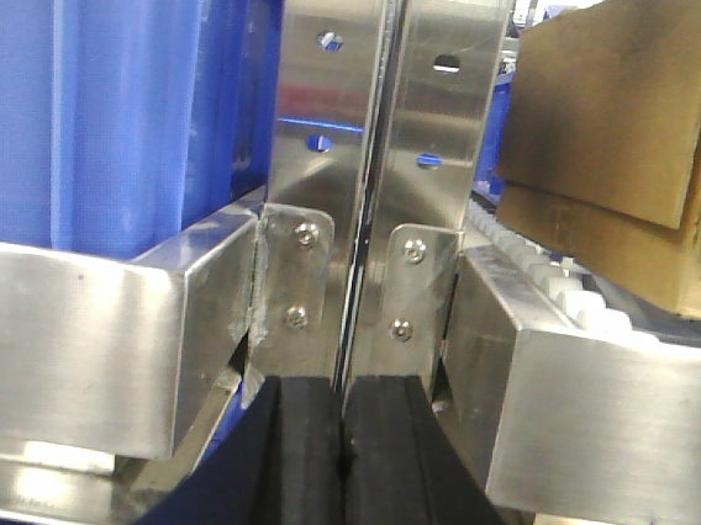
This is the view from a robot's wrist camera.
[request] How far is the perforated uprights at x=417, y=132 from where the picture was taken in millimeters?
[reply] 299 mm
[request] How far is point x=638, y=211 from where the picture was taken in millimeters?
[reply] 345 mm
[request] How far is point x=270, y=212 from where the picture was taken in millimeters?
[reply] 296 mm
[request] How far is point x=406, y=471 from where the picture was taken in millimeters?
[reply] 81 mm
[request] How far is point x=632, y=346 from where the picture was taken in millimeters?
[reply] 204 mm
